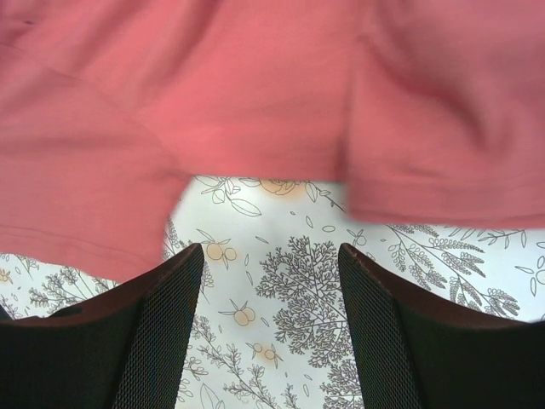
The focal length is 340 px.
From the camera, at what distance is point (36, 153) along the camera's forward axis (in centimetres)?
23.6

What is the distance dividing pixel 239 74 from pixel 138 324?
15.8cm

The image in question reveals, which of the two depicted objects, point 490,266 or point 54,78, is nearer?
point 490,266

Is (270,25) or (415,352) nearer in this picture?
(415,352)

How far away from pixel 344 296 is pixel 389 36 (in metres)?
0.137

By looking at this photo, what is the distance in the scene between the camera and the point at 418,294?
0.089 meters

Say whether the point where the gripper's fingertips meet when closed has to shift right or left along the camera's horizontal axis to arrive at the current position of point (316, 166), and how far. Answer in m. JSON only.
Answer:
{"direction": "right", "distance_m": 0.027}

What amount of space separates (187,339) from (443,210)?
0.479ft

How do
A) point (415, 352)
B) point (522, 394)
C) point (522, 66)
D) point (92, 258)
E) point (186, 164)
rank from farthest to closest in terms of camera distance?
point (92, 258)
point (186, 164)
point (522, 66)
point (415, 352)
point (522, 394)

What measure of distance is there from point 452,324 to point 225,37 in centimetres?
19.1

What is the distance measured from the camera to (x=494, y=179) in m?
0.175

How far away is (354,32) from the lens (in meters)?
0.180

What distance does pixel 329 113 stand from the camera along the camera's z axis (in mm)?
188

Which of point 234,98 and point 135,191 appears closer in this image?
point 234,98

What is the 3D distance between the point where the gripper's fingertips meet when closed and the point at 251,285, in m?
0.073

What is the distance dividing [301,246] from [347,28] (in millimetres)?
125

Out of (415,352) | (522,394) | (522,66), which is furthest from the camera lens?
(522,66)

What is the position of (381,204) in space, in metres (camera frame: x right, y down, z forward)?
(0.061, -0.002, 0.189)

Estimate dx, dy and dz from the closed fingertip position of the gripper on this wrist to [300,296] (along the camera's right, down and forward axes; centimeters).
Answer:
(1.8, 3.6, 5.9)

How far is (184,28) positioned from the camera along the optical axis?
0.655ft

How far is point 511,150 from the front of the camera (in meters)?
0.171

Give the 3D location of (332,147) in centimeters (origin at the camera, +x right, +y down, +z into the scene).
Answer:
(3.4, -3.4, 19.1)

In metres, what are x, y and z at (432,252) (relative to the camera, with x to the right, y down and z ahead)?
(0.090, 0.025, 0.187)

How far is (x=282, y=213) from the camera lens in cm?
20.3

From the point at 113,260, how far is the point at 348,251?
0.175 metres

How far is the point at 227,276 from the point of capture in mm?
217

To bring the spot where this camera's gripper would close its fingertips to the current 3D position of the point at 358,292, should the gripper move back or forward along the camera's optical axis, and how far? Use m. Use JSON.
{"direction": "back", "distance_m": 0.032}
